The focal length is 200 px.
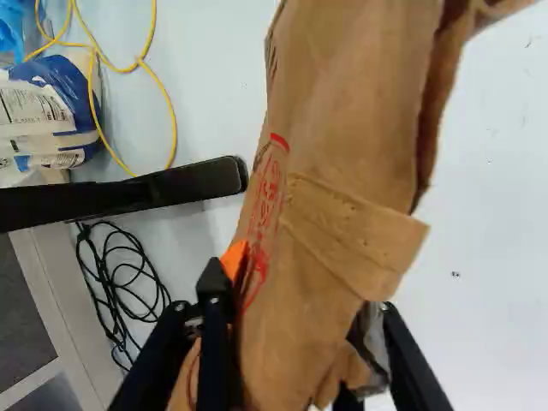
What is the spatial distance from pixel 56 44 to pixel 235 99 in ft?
1.766

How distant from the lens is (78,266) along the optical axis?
1.991 ft

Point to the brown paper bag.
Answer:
[342, 111]

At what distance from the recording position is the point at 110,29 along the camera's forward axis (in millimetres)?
412

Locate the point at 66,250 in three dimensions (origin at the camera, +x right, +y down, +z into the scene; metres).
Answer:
(-0.633, 0.107, 0.586)

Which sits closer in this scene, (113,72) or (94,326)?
(113,72)

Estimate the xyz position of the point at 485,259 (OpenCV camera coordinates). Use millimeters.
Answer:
(280, 63, 277)

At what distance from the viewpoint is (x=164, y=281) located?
0.506 metres

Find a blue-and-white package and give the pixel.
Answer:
(34, 108)

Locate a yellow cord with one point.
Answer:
[175,129]

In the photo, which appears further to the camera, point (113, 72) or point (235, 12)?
point (113, 72)

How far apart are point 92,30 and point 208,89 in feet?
1.143

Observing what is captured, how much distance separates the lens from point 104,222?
53.4 centimetres

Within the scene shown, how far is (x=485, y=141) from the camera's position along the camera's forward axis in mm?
253

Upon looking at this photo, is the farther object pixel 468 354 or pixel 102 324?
pixel 102 324

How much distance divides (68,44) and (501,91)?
2.754ft

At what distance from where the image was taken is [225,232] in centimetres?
41.4

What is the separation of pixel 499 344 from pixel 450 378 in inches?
3.62

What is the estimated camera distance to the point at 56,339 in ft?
1.767

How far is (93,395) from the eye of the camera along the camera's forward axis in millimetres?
586
